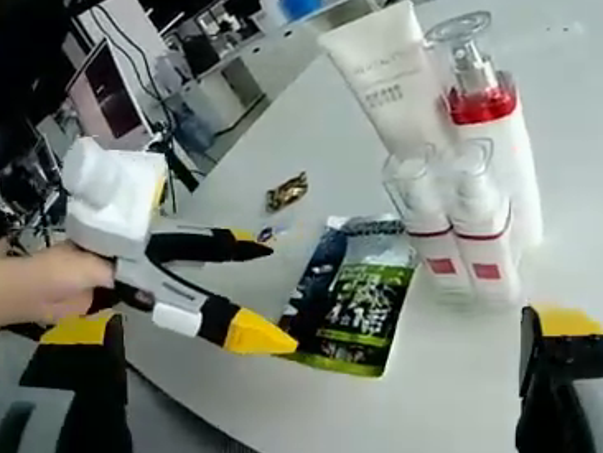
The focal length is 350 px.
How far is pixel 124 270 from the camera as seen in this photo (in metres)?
0.216

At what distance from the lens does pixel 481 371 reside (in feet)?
0.582

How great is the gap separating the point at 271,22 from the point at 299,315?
2902mm

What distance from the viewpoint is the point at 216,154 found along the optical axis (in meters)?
3.263

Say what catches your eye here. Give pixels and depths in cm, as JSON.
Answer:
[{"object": "sachet", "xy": [356, 298], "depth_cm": 27.2}, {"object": "bottles", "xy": [463, 163], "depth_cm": 14.1}]

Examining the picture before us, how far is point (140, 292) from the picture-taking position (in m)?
0.218

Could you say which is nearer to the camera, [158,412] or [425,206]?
[425,206]

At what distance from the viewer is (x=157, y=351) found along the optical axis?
14.48 inches

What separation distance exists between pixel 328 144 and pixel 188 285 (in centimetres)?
34.5

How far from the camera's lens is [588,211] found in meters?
0.192

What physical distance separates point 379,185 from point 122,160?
26.0cm

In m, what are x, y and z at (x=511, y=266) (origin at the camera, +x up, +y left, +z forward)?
(-0.026, -0.113, 0.164)

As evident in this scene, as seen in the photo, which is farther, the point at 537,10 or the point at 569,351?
the point at 537,10

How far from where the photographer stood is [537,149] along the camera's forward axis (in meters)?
0.262

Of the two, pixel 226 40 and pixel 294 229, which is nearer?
pixel 294 229

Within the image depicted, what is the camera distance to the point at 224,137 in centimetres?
347.1

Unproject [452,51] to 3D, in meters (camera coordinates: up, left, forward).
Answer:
(0.083, -0.074, 0.142)

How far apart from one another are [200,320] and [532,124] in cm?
34.7
